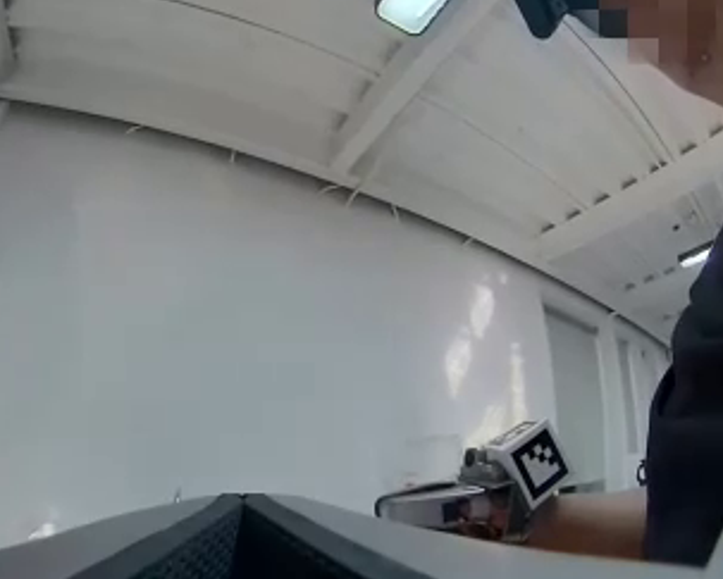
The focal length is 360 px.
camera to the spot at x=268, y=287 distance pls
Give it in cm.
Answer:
About 174.3 cm.
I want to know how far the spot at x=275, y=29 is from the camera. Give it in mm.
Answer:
The camera is 1440 mm from the spot at x=275, y=29.
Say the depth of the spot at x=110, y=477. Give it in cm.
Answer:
Its depth is about 102.7 cm.
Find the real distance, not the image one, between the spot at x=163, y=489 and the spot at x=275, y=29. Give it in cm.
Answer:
About 206.0 cm.
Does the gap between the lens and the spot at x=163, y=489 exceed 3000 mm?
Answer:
No.
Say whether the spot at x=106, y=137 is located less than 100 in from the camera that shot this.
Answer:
Yes.
